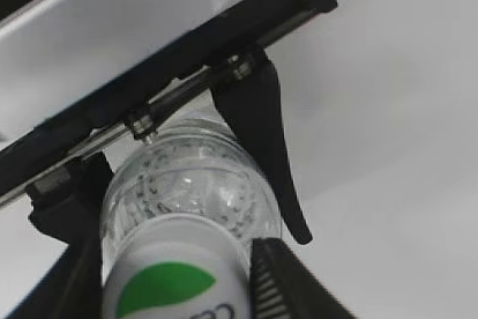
In a depth map from this camera where larger values mean farther, would the white cap at x=177, y=308 have a larger value than the bottle at x=189, y=200?
Answer: no
Would the lens need a longer focus distance for the white cap at x=177, y=308 than for the bottle at x=189, y=200?
Answer: no
